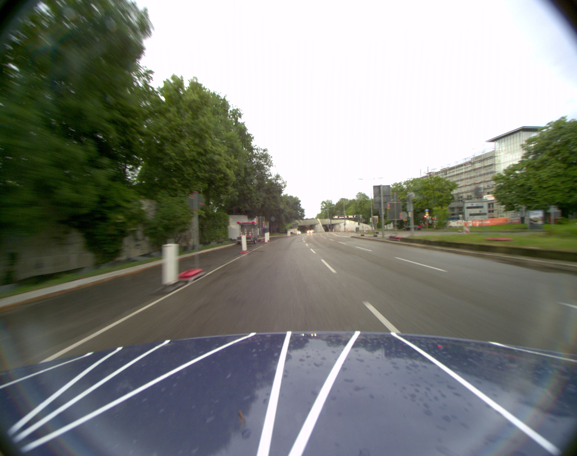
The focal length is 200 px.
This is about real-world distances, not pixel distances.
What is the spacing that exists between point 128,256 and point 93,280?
18.0 ft

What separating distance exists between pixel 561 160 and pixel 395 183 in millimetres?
31012

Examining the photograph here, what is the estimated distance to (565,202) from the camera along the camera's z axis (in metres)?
29.1

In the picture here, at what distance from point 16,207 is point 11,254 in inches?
112

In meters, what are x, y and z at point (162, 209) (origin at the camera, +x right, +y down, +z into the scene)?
(-8.64, -1.40, 13.79)

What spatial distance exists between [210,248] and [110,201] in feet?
29.2

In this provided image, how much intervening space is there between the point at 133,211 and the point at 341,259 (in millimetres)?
12270

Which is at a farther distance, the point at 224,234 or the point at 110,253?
the point at 224,234

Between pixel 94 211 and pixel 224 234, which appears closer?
pixel 94 211

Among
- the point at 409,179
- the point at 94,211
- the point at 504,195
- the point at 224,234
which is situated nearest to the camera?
the point at 94,211

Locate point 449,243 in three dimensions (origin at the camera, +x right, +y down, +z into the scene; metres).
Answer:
(9.54, 0.80, 12.07)

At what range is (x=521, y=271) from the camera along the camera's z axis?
7414mm

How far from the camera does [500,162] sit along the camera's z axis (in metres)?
52.5

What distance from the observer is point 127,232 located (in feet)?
38.4

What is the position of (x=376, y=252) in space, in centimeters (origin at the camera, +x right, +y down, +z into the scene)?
(585, 148, 1363)

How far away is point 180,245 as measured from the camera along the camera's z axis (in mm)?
17280

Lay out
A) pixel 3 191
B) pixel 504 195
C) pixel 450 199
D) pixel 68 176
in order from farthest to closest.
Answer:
1. pixel 450 199
2. pixel 504 195
3. pixel 68 176
4. pixel 3 191

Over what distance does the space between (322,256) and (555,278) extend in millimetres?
8996

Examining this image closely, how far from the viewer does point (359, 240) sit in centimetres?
2501

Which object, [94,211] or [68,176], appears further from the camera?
[94,211]

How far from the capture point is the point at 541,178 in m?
30.2

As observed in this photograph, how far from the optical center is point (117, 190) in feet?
36.1

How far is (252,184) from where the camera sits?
111 ft
